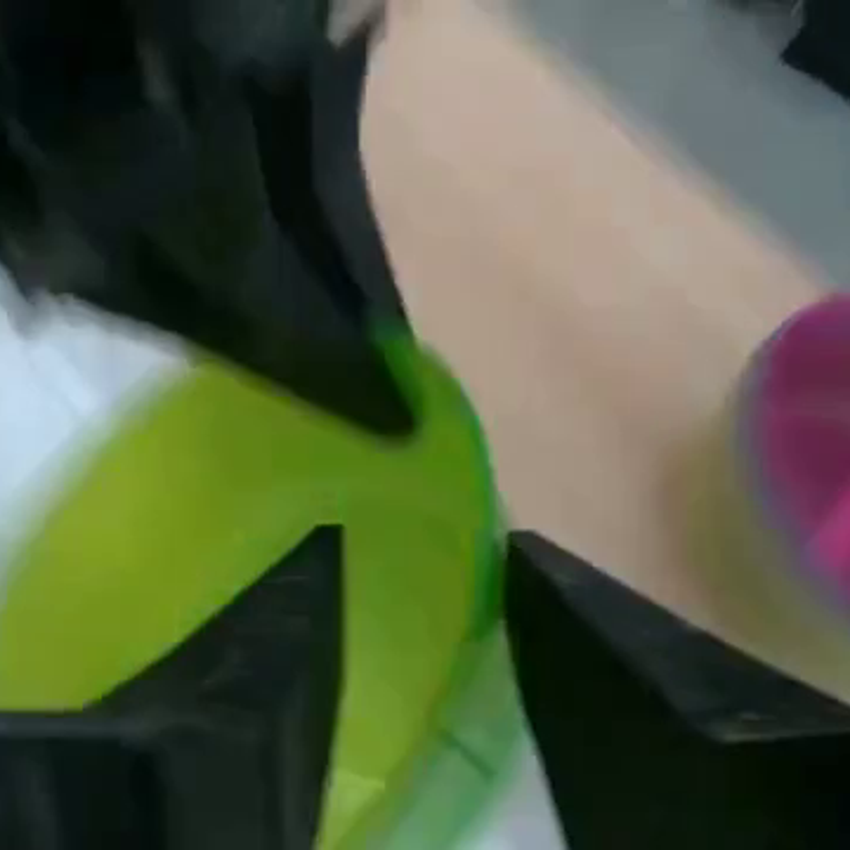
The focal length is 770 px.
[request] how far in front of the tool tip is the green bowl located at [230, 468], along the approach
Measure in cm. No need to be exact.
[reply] ~7 cm
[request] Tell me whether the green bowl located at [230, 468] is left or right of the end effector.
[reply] Left
